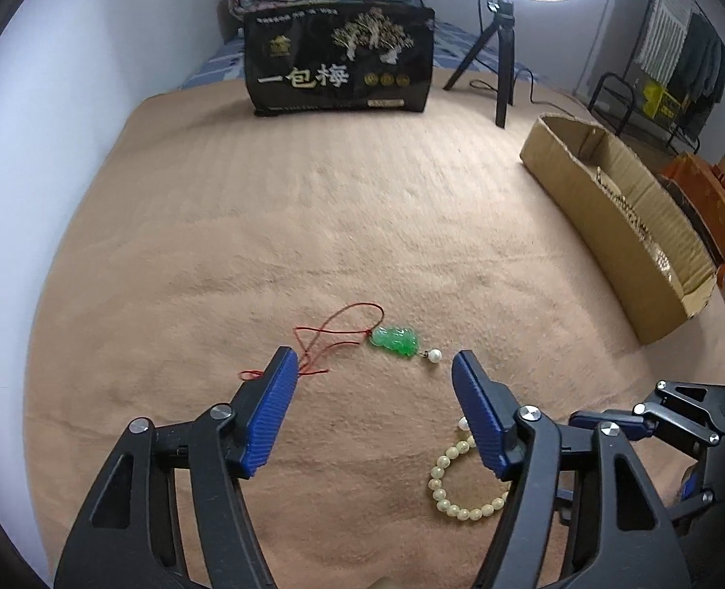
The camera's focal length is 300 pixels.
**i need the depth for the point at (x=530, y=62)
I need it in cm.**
approximately 124.6 cm

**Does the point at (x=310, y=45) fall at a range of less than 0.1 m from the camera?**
no

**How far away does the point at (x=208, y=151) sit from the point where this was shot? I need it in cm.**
approximately 28.5 cm

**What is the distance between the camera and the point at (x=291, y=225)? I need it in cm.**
approximately 23.0 cm

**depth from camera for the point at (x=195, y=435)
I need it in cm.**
approximately 6.4 cm

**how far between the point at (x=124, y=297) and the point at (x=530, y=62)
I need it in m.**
approximately 2.225 m

